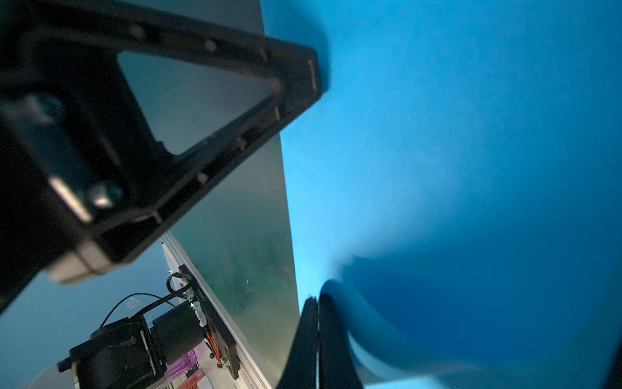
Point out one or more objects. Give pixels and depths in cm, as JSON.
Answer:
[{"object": "blue paper", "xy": [458, 151], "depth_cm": 5.4}]

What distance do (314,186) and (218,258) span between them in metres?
0.187

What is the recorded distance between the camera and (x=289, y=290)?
0.467 ft

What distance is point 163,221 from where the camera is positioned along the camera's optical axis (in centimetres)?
6.6

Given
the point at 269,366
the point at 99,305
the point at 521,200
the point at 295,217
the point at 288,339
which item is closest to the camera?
the point at 521,200

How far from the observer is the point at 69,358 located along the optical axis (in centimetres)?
25.7

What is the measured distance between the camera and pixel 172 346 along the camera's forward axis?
0.311 metres

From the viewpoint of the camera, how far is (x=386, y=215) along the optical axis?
2.91 inches

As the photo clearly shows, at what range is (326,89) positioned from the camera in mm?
75

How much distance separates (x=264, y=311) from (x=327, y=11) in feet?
0.617

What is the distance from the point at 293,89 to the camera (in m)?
0.071

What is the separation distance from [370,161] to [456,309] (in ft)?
0.155

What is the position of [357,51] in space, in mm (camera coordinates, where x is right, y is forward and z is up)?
(13, 63, 39)

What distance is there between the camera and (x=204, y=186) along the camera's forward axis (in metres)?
0.069

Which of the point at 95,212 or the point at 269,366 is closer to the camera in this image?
the point at 95,212

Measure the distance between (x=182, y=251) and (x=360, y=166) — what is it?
0.420 m

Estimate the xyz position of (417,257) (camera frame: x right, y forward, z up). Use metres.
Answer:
(0.033, 0.071, -0.018)

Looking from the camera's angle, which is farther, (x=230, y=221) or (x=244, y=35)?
(x=230, y=221)
